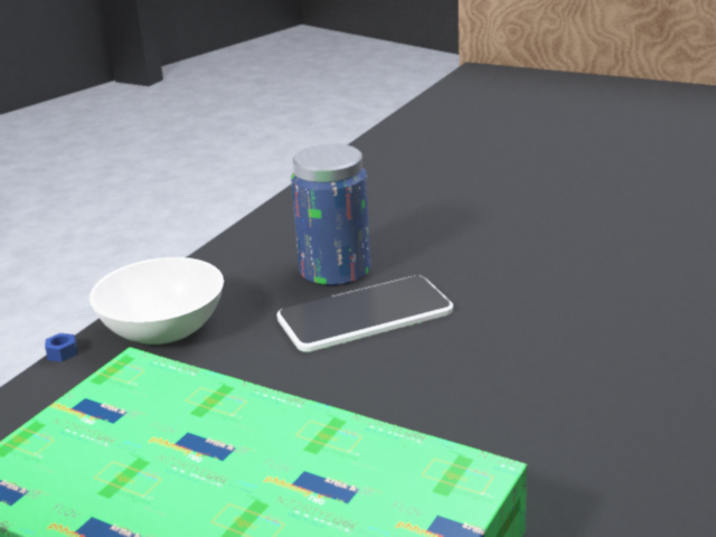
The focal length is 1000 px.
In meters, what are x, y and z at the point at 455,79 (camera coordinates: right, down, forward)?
(0.153, -0.294, 1.566)

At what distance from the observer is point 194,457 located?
2.194 feet

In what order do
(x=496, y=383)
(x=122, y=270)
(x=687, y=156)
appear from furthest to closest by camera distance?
1. (x=687, y=156)
2. (x=122, y=270)
3. (x=496, y=383)

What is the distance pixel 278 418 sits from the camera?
2.302 feet

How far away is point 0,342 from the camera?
2.256 m

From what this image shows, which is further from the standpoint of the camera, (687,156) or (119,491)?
(687,156)

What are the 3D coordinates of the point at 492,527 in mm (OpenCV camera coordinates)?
(81, 156, 606)

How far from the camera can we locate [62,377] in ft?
2.857

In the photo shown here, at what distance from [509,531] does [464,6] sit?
1138 mm

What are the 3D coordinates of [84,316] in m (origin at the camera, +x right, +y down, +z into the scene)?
(-0.638, 0.111, 2.344)

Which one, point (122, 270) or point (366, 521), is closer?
point (366, 521)

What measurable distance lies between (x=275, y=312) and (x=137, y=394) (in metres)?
0.235

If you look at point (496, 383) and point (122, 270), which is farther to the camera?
point (122, 270)

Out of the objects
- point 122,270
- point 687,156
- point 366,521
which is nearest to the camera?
point 366,521

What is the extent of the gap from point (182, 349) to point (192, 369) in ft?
0.463

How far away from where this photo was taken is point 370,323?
907 millimetres

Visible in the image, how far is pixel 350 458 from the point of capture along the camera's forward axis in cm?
65.9

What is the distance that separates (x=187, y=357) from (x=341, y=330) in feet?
0.456

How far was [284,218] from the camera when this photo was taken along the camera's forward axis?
3.739 feet

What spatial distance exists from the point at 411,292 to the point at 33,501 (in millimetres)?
427

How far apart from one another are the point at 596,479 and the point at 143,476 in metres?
0.316

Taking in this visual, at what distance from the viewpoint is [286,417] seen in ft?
2.304

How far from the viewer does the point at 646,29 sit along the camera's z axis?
1.489 meters
